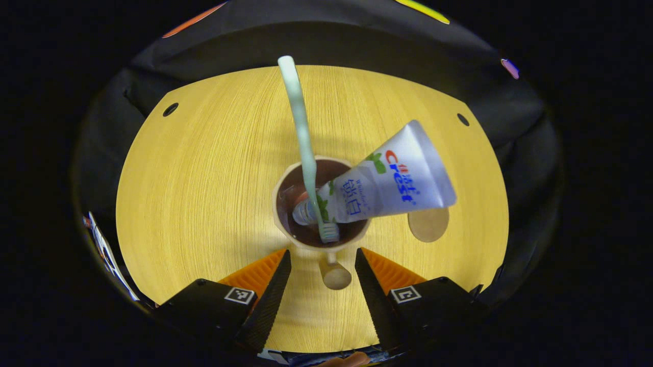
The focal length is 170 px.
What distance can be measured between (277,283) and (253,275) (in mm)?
18

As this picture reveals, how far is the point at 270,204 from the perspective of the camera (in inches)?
8.35

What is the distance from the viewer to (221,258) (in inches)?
6.96

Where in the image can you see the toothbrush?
(302, 127)

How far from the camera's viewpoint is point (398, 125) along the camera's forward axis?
0.284 meters

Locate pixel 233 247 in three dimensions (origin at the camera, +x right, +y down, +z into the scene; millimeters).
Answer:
(-124, 95, 185)

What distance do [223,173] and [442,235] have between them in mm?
381

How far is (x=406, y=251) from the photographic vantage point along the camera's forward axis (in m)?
0.209

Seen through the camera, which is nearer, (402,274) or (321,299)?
(402,274)

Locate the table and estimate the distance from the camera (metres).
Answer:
[203, 178], 0.209 metres

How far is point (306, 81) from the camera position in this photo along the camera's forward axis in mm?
304

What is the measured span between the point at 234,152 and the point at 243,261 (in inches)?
7.37

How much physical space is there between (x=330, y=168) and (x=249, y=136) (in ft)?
0.593

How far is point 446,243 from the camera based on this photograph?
8.49 inches

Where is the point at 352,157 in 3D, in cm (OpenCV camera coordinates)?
(4.4, -5.1, 24.7)

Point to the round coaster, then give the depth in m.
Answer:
(431, 224), 0.225 m

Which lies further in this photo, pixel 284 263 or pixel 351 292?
pixel 351 292

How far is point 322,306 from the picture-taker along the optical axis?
0.172 meters

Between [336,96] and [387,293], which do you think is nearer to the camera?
[387,293]

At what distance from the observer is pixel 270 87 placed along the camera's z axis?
28.7 cm

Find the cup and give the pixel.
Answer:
(284, 224)

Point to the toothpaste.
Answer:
(387, 178)
